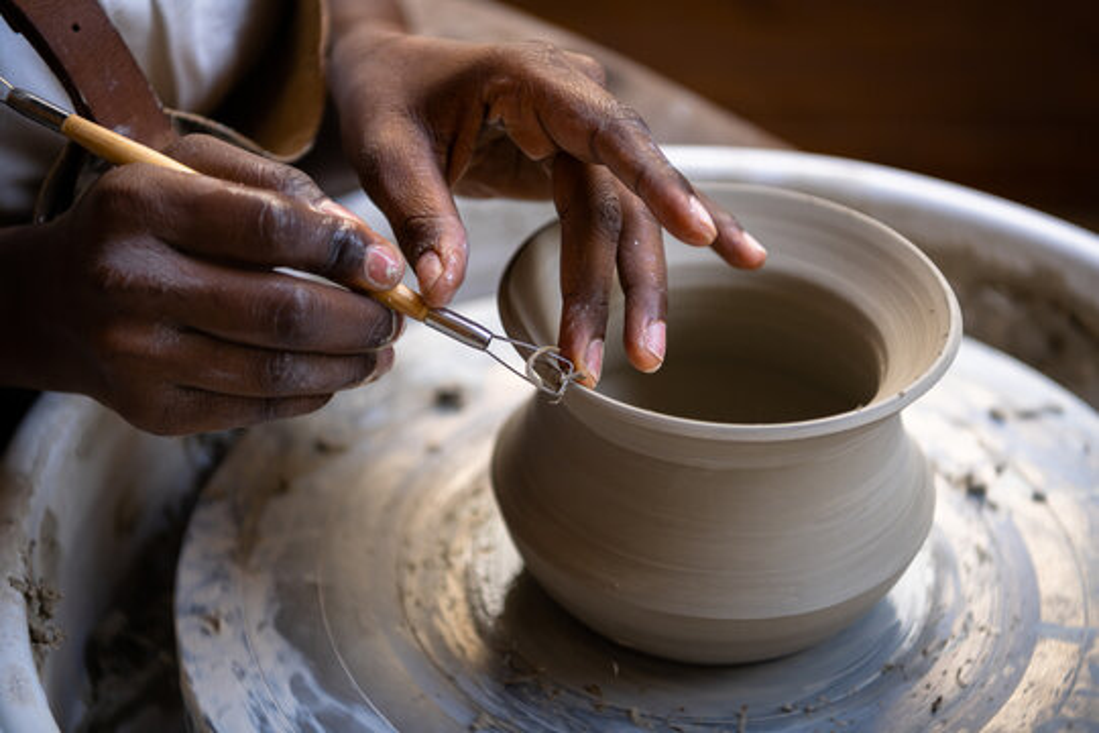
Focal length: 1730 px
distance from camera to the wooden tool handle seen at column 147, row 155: 0.52 metres
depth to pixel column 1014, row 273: 0.76 metres
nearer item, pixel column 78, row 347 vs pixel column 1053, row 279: pixel column 78, row 347
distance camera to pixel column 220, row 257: 0.50 metres
